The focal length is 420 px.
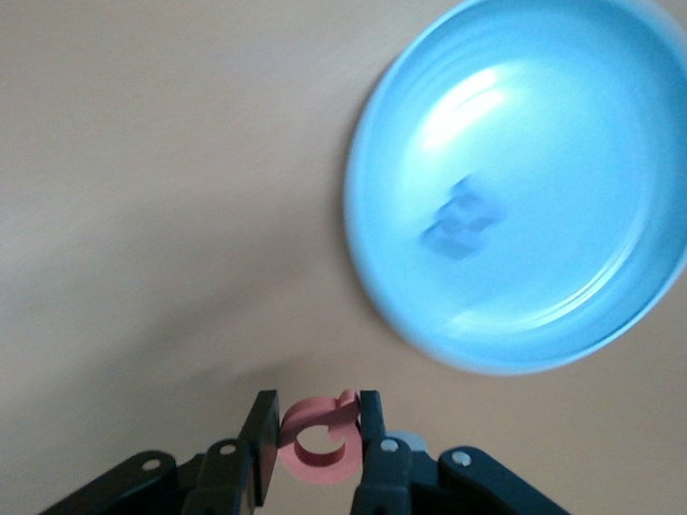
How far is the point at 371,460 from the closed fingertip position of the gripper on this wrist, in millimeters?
57

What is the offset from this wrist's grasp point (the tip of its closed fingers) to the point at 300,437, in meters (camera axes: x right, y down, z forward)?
(-0.017, 0.049, 0.089)

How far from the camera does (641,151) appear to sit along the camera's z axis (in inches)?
9.09

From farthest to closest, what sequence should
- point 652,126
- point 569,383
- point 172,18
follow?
point 569,383
point 652,126
point 172,18

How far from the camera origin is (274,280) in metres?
0.232

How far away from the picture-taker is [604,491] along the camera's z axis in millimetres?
293

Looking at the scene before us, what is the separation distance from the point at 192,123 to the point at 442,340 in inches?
6.89

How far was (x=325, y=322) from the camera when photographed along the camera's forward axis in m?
0.240

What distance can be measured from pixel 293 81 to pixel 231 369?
16.2 cm

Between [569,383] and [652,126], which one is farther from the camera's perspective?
[569,383]

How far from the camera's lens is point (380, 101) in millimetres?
193

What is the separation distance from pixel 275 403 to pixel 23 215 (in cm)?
16.8

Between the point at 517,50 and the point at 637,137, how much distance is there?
0.280ft

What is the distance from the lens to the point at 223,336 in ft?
0.772

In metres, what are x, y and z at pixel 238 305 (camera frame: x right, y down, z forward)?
(-0.060, 0.026, 0.232)

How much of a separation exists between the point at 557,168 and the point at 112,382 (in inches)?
10.96

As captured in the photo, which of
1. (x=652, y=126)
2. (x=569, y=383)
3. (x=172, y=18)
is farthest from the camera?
(x=569, y=383)

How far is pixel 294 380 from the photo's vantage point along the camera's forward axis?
0.246 m

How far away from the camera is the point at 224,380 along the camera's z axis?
9.49 inches

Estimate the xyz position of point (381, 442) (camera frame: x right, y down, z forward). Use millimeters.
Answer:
(10, 52, 118)

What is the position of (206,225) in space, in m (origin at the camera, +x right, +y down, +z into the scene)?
(-0.074, -0.018, 0.221)

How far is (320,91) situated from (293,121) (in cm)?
2.1

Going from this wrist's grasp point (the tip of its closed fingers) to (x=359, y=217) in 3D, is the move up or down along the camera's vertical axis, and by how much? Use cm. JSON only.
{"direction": "up", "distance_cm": 8.1}

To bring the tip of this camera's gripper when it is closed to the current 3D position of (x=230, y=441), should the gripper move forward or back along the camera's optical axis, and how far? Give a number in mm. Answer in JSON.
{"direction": "back", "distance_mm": 46}

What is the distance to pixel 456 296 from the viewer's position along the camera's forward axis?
0.777ft

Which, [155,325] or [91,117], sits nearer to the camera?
[91,117]
